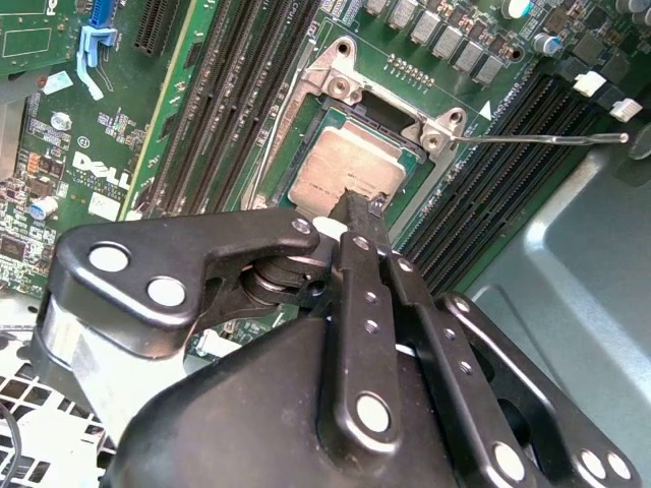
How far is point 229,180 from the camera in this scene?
184 millimetres

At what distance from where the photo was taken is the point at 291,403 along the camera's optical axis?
0.065 meters

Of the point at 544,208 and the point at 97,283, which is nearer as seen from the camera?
the point at 97,283

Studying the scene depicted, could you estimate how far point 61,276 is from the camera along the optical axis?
0.211ft

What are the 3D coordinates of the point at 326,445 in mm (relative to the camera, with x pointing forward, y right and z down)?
(60, 0, 31)

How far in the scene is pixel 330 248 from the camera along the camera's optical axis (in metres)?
0.118

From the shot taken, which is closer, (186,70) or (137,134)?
(186,70)

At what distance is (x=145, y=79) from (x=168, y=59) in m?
0.013

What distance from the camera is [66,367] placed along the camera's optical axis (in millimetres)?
72

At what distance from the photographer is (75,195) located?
0.189 metres

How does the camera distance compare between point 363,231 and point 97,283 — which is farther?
point 363,231

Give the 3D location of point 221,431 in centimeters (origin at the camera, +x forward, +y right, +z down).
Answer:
(5.5, -1.4, 2.6)

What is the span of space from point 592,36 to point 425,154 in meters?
0.076

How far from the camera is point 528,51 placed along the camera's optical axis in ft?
0.524

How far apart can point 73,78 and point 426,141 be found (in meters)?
0.148

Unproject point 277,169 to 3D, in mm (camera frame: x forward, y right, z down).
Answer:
(182, -21, -33)

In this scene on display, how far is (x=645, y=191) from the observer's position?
0.512ft

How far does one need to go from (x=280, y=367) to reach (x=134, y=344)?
24mm

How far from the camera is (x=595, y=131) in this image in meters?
0.175

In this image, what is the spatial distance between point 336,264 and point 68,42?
12.1 cm

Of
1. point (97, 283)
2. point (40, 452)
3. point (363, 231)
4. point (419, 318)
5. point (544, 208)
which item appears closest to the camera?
point (97, 283)

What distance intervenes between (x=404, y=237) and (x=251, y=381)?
0.148m

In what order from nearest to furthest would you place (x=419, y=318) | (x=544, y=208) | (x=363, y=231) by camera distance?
(x=419, y=318) → (x=363, y=231) → (x=544, y=208)
